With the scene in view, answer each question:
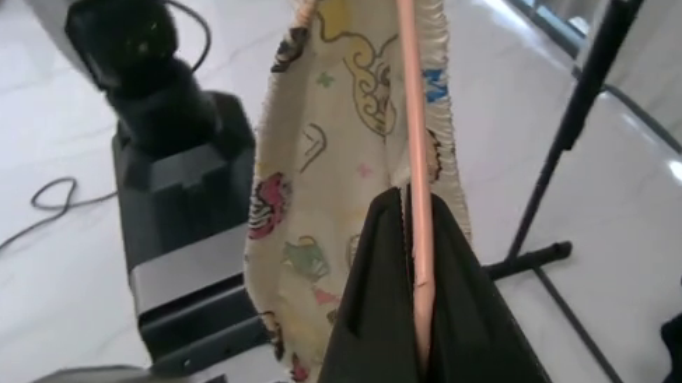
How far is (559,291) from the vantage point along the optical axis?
1160 millimetres

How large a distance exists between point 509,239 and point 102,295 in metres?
1.106

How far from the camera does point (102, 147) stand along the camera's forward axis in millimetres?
1531

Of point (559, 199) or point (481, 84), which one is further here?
point (481, 84)

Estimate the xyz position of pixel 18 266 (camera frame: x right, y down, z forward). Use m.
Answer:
(-0.869, 0.203, 1.254)

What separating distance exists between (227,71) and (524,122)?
1145 mm

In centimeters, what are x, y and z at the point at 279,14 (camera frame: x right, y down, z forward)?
(-27.5, -80.4, 211.1)

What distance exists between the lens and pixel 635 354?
40.80 inches

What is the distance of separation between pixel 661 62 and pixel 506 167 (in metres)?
0.655

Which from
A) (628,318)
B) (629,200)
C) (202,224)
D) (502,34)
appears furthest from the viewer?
(502,34)

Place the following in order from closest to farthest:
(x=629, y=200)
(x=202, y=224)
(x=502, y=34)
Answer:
1. (x=202, y=224)
2. (x=629, y=200)
3. (x=502, y=34)

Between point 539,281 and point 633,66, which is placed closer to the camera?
point 539,281

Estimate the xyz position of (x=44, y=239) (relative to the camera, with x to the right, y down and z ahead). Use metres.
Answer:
(-0.833, 0.137, 1.306)

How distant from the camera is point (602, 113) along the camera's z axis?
5.294 feet

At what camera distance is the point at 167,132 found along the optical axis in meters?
0.461

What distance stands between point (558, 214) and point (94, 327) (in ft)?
4.275

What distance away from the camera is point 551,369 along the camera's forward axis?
1.022 metres

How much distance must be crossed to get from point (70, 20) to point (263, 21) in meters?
1.825

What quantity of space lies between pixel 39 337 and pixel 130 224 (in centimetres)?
92.1

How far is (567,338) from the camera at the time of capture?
1.071 m

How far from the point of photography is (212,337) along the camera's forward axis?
38.7 cm

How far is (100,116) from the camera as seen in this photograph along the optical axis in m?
1.630
